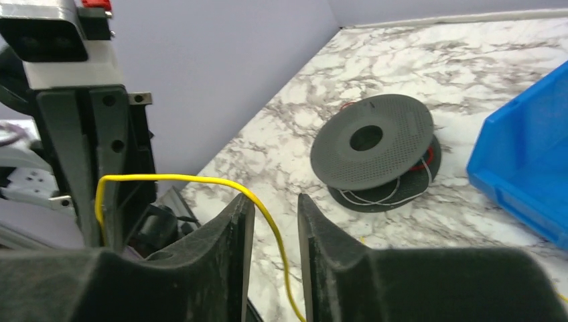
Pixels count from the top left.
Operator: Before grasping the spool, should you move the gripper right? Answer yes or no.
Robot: yes
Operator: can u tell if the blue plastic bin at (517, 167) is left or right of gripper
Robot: For the blue plastic bin, it's right.
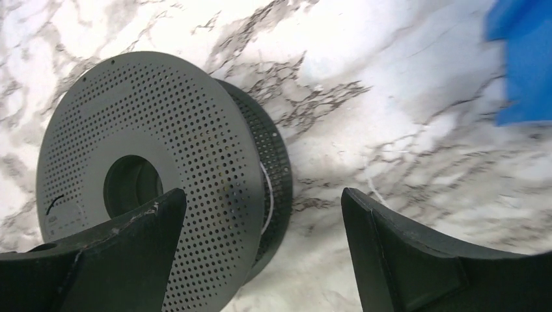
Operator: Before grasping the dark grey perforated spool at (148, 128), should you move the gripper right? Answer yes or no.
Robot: no
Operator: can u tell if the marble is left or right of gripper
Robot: For the marble, it's right.
